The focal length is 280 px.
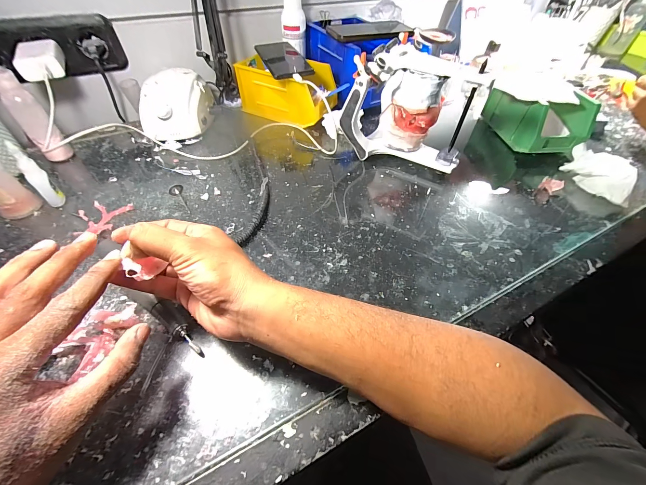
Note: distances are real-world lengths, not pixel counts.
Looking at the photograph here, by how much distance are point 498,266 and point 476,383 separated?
0.657 ft

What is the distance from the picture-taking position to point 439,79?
370 millimetres

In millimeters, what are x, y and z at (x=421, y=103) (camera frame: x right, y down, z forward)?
(138, -194, 391)

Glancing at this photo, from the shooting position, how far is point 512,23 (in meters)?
0.777

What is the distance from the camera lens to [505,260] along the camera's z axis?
0.350 metres

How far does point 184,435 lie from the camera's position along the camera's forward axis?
22.5 cm

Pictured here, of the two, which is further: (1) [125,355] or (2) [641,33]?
(2) [641,33]

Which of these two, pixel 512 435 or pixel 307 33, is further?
pixel 307 33

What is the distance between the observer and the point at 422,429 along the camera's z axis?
0.209 meters

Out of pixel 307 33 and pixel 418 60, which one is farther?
pixel 307 33

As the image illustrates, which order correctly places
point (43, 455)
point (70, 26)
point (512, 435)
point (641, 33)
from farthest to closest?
1. point (641, 33)
2. point (70, 26)
3. point (512, 435)
4. point (43, 455)

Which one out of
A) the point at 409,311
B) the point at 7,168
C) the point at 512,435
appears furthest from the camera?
the point at 7,168

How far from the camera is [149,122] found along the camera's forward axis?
472mm

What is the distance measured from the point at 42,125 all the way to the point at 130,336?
15.99 inches

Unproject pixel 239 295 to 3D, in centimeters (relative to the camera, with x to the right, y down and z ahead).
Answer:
(-6.1, 3.9, 20.5)

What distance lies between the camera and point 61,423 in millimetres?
165

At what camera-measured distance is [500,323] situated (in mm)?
296

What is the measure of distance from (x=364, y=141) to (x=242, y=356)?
36.1 cm

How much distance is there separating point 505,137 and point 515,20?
0.535 metres

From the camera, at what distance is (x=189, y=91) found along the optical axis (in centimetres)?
48.0

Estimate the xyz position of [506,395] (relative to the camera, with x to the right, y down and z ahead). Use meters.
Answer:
(0.123, 0.102, 0.187)

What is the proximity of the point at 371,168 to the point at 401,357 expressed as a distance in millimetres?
339

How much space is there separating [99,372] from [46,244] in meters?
0.108
